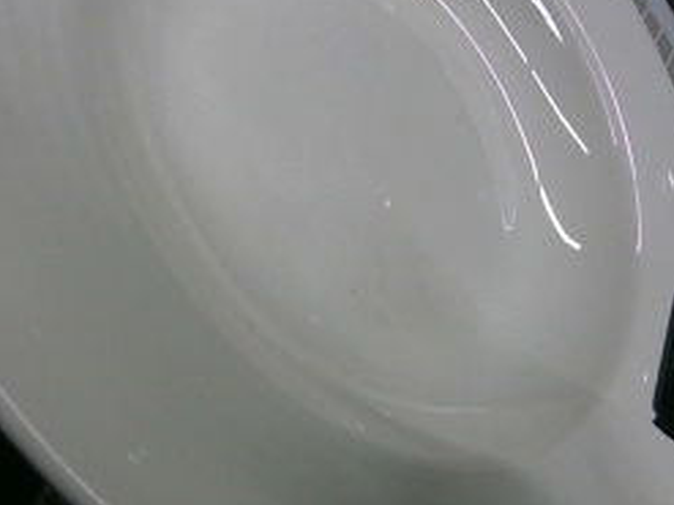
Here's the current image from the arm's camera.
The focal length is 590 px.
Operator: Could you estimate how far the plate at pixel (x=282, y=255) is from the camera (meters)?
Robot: ~0.118 m
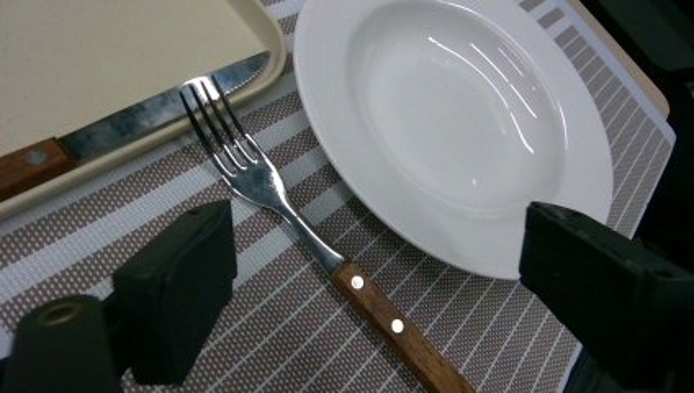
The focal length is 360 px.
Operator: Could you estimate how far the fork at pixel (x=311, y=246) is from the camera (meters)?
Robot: ~0.166 m
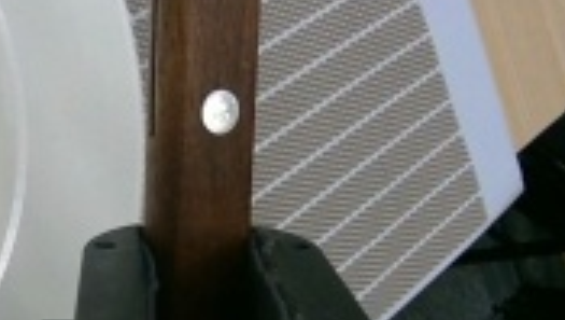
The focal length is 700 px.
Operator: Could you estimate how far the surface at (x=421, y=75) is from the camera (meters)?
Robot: ~0.263 m
